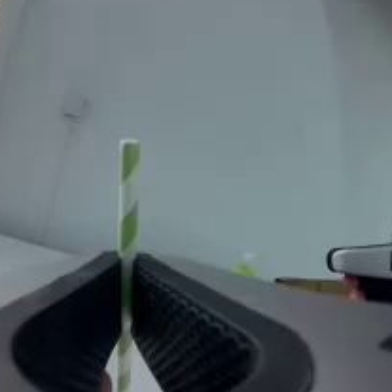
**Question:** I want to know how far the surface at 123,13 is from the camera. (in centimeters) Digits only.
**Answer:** 83.4

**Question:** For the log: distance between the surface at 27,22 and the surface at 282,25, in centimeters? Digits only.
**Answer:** 102.4

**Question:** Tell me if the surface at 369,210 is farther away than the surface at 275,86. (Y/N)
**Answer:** Y

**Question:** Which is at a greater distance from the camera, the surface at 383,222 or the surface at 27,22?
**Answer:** surface at 383,222

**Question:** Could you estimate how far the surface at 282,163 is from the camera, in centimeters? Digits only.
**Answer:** 123.2

